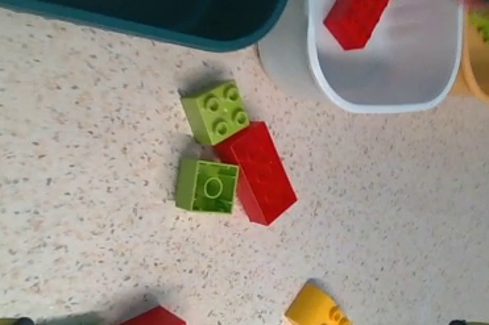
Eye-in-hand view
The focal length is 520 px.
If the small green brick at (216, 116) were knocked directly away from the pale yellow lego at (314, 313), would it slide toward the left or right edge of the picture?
Left
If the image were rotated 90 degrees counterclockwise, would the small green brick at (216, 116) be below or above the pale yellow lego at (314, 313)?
Below
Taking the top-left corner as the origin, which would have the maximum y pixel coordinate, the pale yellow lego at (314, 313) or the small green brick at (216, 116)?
The pale yellow lego
